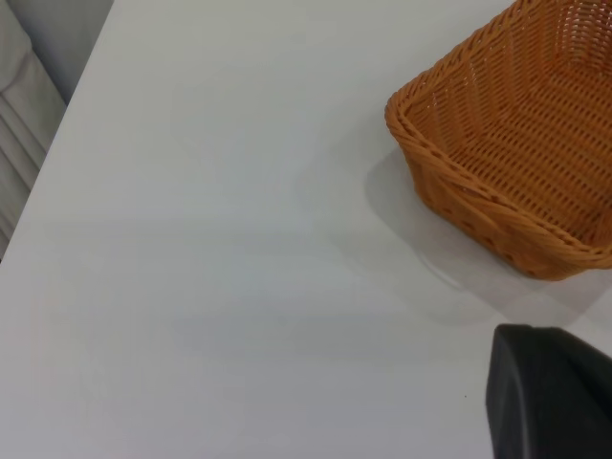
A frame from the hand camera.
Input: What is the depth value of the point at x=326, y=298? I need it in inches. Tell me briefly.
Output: About 18.0 in.
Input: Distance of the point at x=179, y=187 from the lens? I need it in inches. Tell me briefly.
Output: Around 20.6 in.
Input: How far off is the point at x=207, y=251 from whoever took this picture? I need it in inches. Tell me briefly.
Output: About 19.1 in from the camera.
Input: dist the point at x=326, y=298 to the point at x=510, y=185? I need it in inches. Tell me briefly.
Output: About 7.1 in apart.
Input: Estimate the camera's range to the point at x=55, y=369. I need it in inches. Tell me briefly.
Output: Estimated at 17.1 in.
